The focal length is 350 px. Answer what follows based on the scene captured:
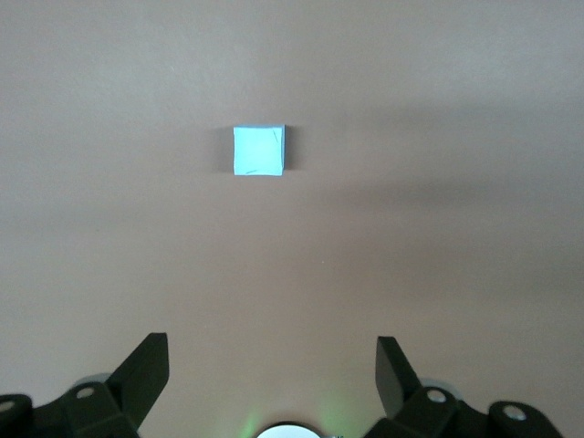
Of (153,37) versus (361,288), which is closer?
(153,37)

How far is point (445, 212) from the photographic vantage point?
0.519 metres

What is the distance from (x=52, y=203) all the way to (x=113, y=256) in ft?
0.385

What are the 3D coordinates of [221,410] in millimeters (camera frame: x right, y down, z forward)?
(-136, 347, 652)

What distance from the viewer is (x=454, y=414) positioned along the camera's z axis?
0.098m

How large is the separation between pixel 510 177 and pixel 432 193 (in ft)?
0.363

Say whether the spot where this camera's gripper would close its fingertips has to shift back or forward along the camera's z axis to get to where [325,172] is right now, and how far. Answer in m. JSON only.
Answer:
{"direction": "forward", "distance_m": 0.339}

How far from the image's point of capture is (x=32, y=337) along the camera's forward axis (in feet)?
1.981

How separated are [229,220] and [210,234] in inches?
1.48

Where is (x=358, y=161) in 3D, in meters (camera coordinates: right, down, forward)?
(0.089, -0.086, 0.498)

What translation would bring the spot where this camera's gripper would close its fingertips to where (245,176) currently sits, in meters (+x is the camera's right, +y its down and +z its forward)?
(-0.060, -0.129, 0.343)

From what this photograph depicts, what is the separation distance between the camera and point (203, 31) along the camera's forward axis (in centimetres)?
44.7

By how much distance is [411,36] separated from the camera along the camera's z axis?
1.457ft

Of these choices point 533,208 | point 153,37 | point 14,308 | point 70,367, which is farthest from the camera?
point 70,367

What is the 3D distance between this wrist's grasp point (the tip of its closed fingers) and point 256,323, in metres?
0.439

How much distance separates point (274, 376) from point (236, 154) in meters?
0.402

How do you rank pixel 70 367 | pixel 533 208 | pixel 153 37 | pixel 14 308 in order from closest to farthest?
pixel 153 37
pixel 533 208
pixel 14 308
pixel 70 367

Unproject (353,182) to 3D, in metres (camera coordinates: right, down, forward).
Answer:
(0.084, -0.057, 0.508)

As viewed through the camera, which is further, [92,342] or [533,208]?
[92,342]

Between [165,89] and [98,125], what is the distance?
11.0 centimetres

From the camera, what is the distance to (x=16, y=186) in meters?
0.517

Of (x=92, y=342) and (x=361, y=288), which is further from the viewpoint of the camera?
(x=92, y=342)

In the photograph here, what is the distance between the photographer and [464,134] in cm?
48.3

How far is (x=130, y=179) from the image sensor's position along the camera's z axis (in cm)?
51.1

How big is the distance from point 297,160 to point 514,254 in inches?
14.24

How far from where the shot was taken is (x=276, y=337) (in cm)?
59.6

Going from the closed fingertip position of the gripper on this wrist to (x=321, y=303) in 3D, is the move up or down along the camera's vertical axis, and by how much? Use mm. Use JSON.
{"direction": "down", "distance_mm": 68}
